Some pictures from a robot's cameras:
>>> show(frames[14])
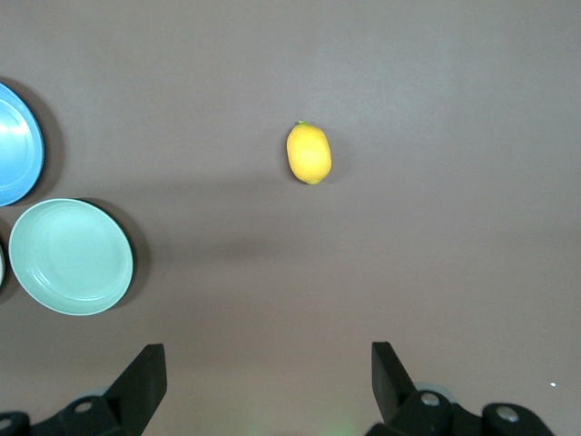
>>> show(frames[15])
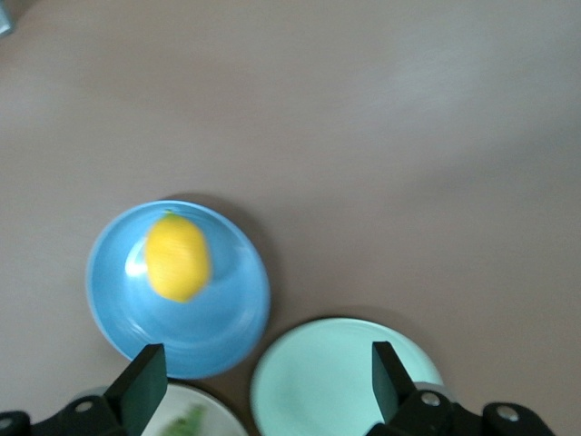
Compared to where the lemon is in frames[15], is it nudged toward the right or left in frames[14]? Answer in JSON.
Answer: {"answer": "right"}
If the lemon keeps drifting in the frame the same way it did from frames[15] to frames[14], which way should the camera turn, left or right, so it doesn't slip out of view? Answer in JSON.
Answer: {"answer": "right"}
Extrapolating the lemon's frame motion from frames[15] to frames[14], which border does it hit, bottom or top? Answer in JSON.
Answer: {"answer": "top"}
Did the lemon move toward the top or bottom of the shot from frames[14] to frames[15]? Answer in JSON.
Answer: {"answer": "bottom"}
